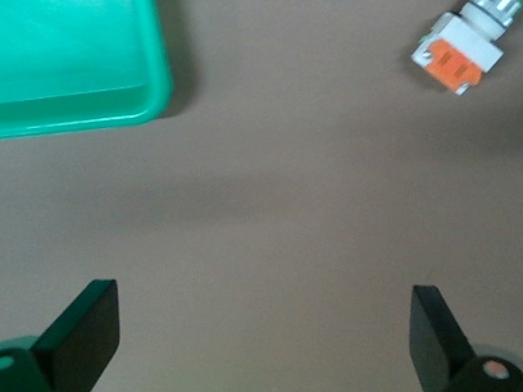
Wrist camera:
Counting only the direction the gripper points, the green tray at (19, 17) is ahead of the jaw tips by 18.1 cm.
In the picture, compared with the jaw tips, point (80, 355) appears lower.
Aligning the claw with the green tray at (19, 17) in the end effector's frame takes 17.8 cm left and 12.1 cm up.
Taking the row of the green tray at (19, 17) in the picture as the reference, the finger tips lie below it.
